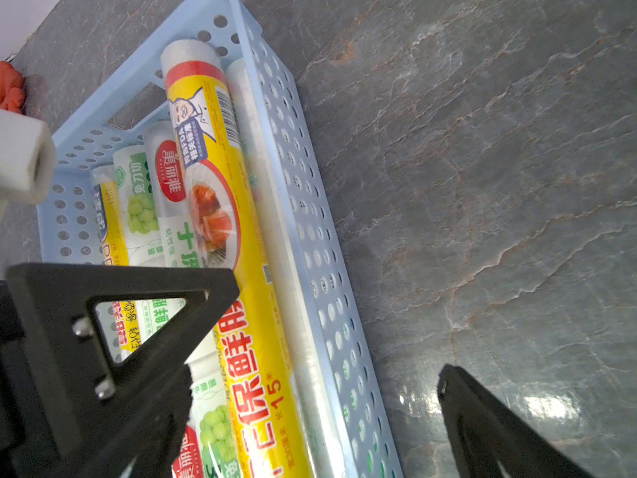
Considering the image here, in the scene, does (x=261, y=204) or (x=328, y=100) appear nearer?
(x=261, y=204)

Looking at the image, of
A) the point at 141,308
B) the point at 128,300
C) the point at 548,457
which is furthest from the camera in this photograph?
the point at 141,308

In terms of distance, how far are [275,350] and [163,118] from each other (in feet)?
0.687

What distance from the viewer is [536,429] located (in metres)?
0.158

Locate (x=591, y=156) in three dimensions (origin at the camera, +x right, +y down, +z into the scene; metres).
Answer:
(0.147, -0.042, 0.149)

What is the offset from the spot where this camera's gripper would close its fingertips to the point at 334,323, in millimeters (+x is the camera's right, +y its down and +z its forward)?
(11, -7, 48)

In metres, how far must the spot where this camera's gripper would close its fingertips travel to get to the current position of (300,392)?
0.076

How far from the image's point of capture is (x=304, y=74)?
21.9cm

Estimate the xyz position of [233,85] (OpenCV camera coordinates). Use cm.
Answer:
(-6.1, -10.2, 18.6)

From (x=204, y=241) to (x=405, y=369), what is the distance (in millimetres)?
153

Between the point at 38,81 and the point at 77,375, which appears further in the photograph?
the point at 38,81

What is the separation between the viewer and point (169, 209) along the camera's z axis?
0.707 ft

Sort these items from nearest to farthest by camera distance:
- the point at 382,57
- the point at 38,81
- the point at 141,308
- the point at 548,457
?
1. the point at 548,457
2. the point at 382,57
3. the point at 141,308
4. the point at 38,81

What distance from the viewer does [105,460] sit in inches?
2.37

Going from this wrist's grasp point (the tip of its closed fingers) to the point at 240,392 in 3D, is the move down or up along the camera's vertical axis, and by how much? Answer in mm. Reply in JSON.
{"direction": "down", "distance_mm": 26}

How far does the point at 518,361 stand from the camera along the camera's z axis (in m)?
0.161

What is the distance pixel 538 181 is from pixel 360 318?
134 mm

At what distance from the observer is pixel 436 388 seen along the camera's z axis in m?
0.179

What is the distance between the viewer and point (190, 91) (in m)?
0.162

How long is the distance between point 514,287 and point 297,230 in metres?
0.134

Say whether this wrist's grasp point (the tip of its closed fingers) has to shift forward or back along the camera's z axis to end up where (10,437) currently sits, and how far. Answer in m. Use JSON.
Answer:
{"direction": "back", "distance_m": 0.026}

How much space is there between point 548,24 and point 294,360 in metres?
0.237

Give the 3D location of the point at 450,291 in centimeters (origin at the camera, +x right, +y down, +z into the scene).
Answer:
(8.4, 3.1, 17.5)

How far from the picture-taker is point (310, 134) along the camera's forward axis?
21.7 cm

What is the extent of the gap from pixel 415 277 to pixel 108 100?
0.846 feet

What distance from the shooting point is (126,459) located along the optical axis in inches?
2.63

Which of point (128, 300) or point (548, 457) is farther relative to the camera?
point (128, 300)
